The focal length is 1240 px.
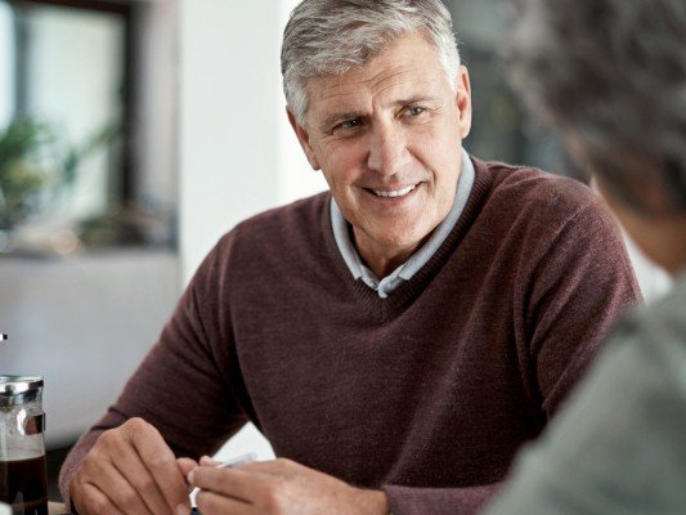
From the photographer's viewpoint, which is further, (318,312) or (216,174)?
(216,174)

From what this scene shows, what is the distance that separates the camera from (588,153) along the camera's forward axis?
2.60 ft

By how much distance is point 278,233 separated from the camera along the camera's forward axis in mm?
1904

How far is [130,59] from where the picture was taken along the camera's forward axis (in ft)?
21.8

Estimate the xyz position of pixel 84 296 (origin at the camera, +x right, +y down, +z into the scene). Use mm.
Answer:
(-1051, 160, 5036)

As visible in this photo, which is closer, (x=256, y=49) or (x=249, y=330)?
(x=249, y=330)

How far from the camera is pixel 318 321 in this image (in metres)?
1.77

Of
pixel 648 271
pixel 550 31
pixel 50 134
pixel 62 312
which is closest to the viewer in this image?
pixel 550 31

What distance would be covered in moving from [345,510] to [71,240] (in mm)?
4323

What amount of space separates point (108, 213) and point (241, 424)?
439 cm

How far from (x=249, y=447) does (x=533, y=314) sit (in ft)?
4.58

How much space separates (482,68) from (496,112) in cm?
26

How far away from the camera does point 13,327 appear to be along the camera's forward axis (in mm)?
4610

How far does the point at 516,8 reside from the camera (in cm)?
86

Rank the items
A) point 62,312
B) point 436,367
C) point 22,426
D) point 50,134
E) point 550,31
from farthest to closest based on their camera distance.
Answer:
1. point 50,134
2. point 62,312
3. point 436,367
4. point 22,426
5. point 550,31

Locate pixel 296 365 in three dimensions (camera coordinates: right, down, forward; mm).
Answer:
(-66, 153, 1765)

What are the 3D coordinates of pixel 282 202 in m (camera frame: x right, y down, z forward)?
(-0.14, -0.13, 2.86)

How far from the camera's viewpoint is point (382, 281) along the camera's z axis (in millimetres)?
1717

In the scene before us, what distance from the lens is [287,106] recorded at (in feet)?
5.94

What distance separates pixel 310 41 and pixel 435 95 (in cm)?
18

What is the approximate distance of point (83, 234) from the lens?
5716 mm

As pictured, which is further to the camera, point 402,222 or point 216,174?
point 216,174

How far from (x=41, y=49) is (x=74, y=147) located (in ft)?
1.81
